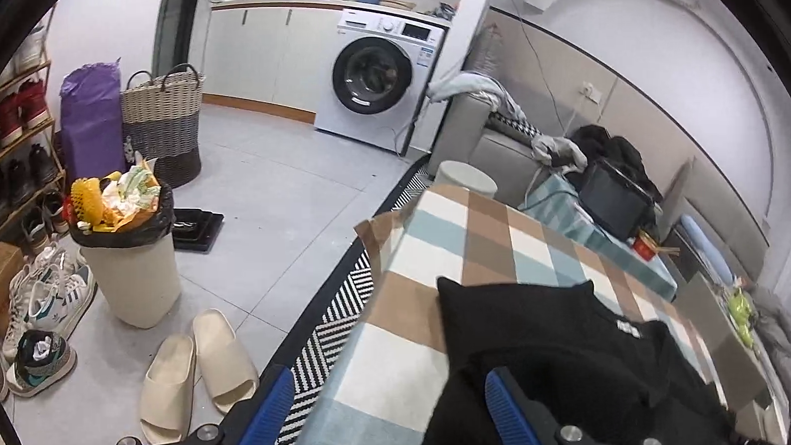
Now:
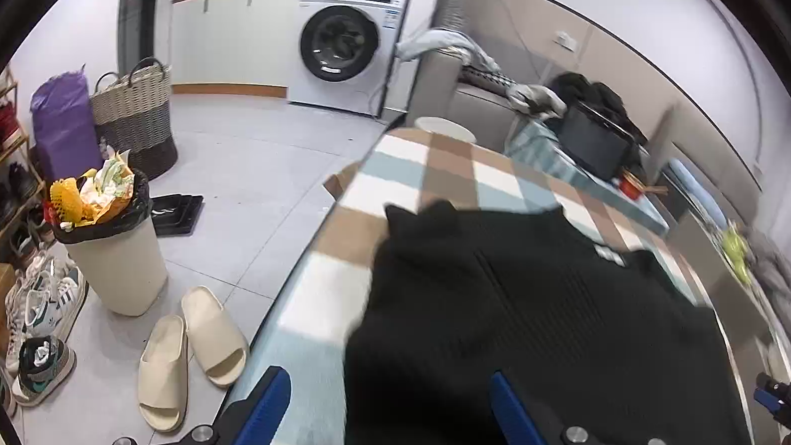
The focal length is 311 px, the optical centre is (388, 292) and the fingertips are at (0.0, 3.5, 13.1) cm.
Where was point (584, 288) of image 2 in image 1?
[606, 364]
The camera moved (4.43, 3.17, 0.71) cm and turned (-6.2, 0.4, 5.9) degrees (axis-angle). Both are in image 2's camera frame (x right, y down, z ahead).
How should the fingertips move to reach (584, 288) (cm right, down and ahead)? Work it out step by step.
Match in image 1: (606, 364)
Lens distortion: too large to triangulate
Estimated depth ≈ 21.1 cm
Right of the camera ≈ 15.6 cm
Down from the camera ≈ -0.3 cm
From the fingertips = (right, down, depth) - fingertips = (15.6, -0.3, 21.1) - (0.0, 3.5, 13.1) = (15.6, -3.8, 8.0) cm
If I closed now, would that point be between the fingertips? no
